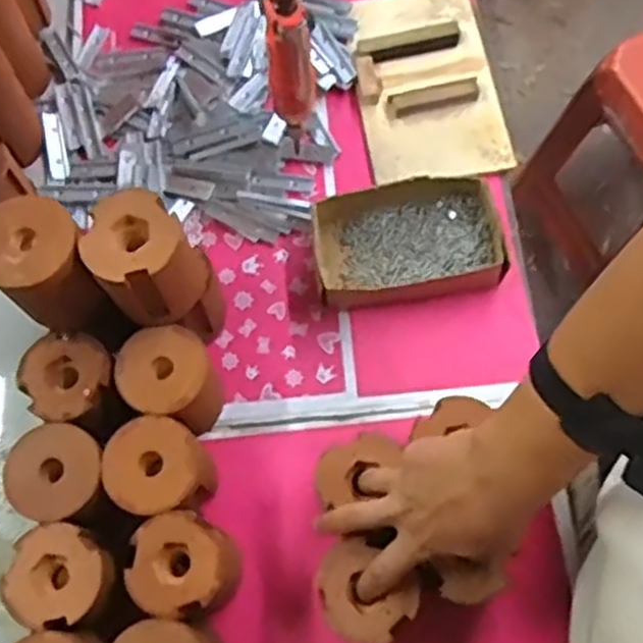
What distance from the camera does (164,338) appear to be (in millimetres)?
681

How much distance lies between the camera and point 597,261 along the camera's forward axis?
1.375 metres

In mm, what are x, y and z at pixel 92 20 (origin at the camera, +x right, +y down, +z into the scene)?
(-255, -335, 889)

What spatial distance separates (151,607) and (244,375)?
230mm

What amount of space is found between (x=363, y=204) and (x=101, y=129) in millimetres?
285

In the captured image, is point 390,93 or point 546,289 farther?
point 546,289

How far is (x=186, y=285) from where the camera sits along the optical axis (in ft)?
2.115

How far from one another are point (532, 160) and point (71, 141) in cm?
77.4

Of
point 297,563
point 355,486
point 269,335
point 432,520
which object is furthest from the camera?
point 269,335

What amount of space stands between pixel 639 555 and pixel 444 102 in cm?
52.4

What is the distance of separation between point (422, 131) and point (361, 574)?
44.3cm

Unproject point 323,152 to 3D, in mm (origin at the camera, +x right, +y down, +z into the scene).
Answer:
(2, -174, 830)

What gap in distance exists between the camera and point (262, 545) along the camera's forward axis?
702 mm

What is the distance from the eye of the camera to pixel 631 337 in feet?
1.353

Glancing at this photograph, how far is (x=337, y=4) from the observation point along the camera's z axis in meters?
0.860

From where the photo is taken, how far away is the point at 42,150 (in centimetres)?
82.5

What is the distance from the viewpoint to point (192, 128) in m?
0.828

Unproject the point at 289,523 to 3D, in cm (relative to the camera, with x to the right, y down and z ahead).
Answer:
(-2.8, 17.5, 70.9)

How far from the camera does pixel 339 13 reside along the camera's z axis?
0.859 metres

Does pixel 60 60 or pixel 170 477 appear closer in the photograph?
pixel 170 477

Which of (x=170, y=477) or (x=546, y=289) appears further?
(x=546, y=289)

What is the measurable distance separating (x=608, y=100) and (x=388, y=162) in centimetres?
45.8

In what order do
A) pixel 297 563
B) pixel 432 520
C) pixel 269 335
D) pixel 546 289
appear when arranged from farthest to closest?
1. pixel 546 289
2. pixel 269 335
3. pixel 297 563
4. pixel 432 520
